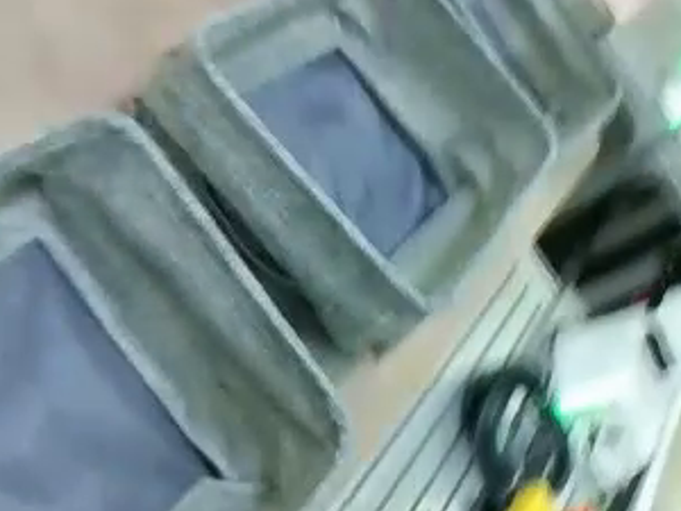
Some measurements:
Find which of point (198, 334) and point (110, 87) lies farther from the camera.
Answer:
point (110, 87)
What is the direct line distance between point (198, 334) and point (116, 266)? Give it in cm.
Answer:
5.9 centimetres
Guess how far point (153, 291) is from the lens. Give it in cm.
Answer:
44.3 centimetres
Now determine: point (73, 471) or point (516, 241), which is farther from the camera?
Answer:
point (516, 241)
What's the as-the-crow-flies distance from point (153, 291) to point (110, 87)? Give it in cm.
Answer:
15.6 centimetres
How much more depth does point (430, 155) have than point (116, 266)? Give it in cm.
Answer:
26.3 centimetres
